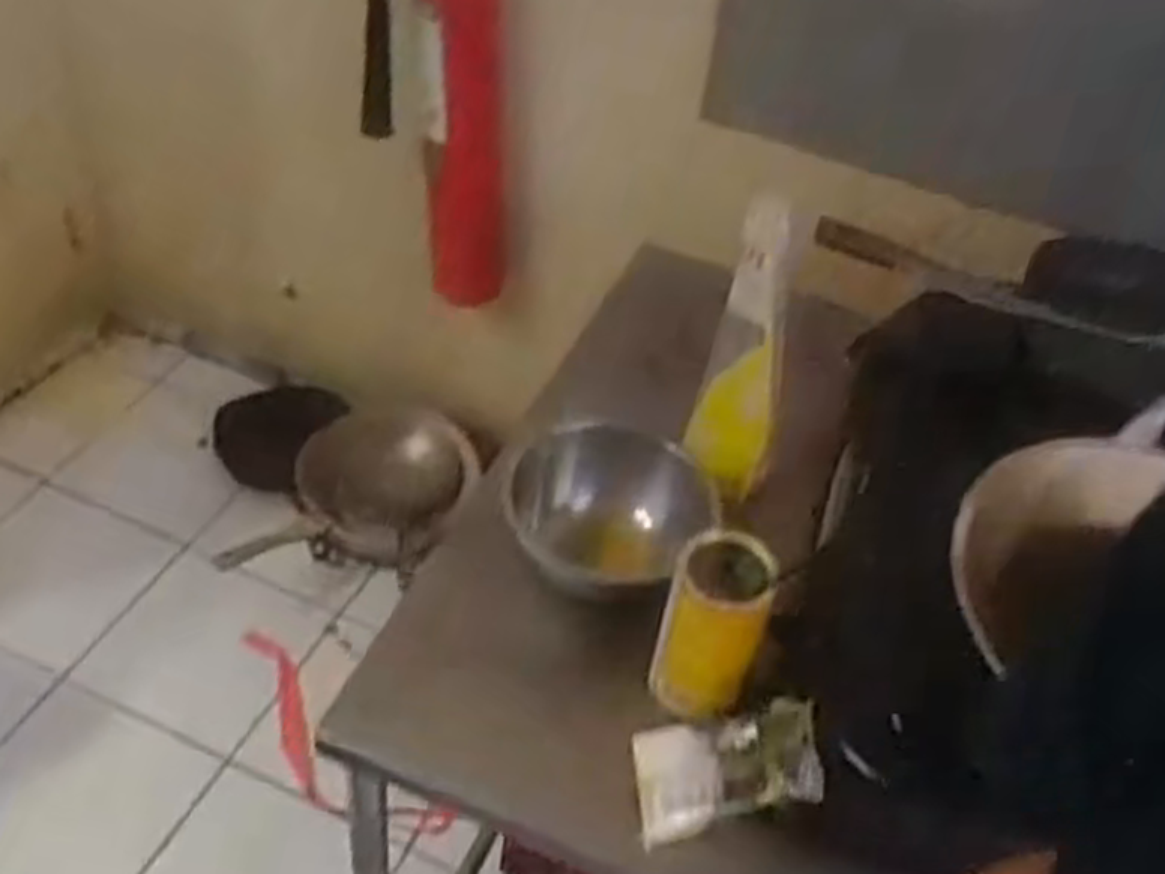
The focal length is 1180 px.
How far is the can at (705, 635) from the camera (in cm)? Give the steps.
Edges: (738, 530), (686, 719)
Real size ≈ 14.6 cm
Size in the image = √((738 − 686)² + (719 − 530)²) = 196 px
Depth = focal length × real size ÷ size in the image = 1180 × 14.6 ÷ 196 = 87.9 cm
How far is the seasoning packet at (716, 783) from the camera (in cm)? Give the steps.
Edges: (636, 794), (817, 749)
Real size ≈ 13.1 cm
Size in the image = √((817 − 636)² + (794 − 749)²) = 187 px
Depth = focal length × real size ÷ size in the image = 1180 × 13.1 ÷ 187 = 82.7 cm
